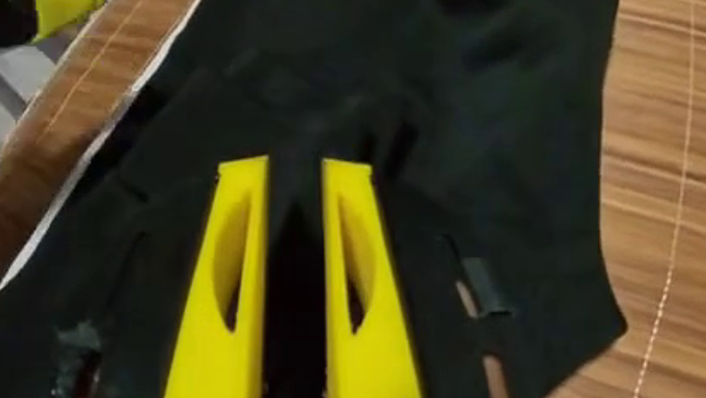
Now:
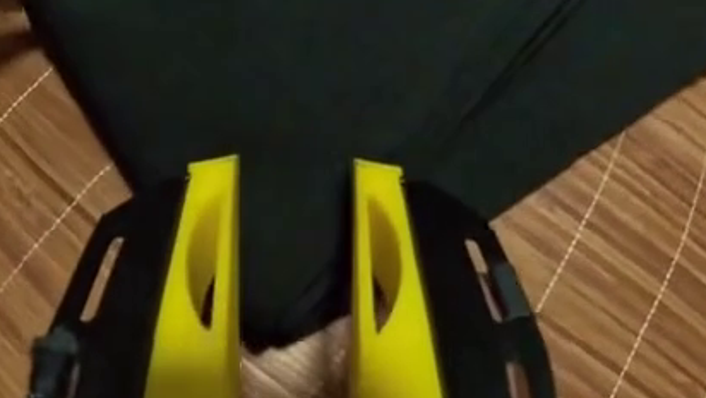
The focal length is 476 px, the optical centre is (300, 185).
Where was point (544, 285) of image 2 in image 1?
out of view
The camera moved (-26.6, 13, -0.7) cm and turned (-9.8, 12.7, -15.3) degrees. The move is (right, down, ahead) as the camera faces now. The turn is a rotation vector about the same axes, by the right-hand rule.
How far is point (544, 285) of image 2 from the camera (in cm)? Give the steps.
In image 1: out of view, so can't triangulate
Depth ≈ 23.2 cm
